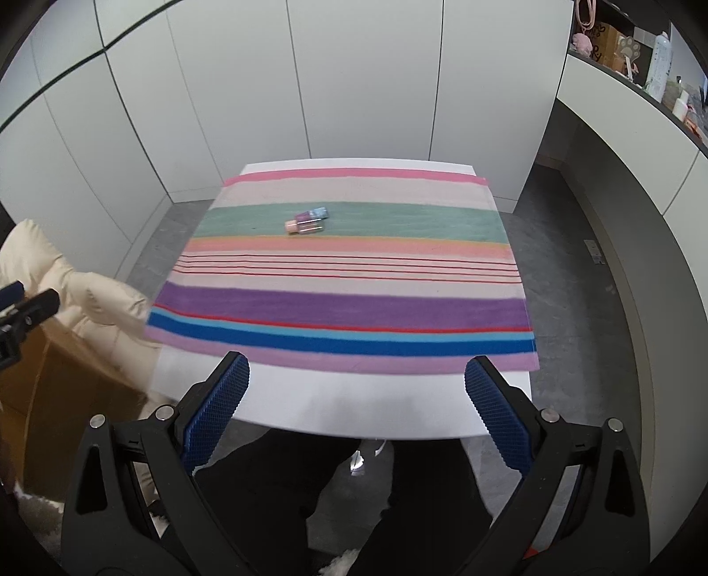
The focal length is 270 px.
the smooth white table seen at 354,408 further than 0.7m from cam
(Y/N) N
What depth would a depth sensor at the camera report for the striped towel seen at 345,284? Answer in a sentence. The distance between the lens and the striped towel seen at 345,284 is 0.388m.
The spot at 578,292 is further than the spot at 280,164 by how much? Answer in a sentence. The front-to-back separation from the spot at 280,164 back to the spot at 578,292 is 0.266m.
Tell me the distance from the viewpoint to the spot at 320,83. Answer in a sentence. The spot at 320,83 has a depth from the camera of 0.736m.
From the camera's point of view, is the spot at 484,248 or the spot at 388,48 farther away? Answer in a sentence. Between the spot at 484,248 and the spot at 388,48, the one that lies farther from the camera is the spot at 388,48.
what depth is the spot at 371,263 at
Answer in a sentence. The z-distance from the camera to the spot at 371,263 is 0.405m.
